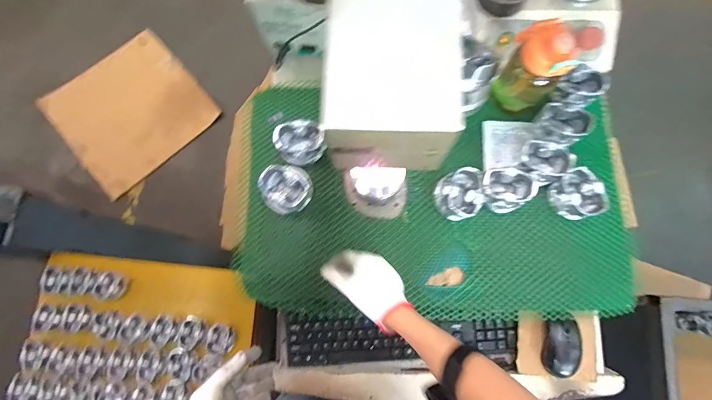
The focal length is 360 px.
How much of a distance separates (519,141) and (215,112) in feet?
3.982

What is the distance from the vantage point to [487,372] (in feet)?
1.249

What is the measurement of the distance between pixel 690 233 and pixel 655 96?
0.625 m

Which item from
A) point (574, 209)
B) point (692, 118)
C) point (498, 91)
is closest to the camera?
point (574, 209)

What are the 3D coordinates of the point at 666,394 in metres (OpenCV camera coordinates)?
(0.555, 0.348, 0.637)

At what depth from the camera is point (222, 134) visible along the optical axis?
1458 mm

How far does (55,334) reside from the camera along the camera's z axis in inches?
38.39

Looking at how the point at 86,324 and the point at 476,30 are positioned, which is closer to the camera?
the point at 476,30

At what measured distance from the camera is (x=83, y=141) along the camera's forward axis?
4.639 ft

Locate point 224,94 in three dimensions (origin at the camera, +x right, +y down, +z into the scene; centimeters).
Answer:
(-53.2, -42.8, 144.2)

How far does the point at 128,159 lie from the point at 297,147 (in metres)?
1.148

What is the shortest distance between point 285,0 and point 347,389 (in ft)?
2.232

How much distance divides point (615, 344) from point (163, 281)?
111.7cm

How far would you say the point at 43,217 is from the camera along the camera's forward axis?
302 millimetres

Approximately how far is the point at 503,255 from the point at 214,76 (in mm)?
1366

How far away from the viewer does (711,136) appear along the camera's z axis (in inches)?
58.27

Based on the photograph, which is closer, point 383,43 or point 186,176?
point 383,43

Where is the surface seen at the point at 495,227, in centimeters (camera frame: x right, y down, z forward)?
(24.2, 4.8, 61.5)

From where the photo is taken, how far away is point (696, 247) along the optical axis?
1.547 m

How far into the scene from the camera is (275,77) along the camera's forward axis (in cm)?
69.8

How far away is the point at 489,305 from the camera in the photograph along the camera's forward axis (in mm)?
602

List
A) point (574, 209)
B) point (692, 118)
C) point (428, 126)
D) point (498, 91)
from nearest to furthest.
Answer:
1. point (428, 126)
2. point (574, 209)
3. point (498, 91)
4. point (692, 118)

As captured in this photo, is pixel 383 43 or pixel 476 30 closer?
pixel 383 43
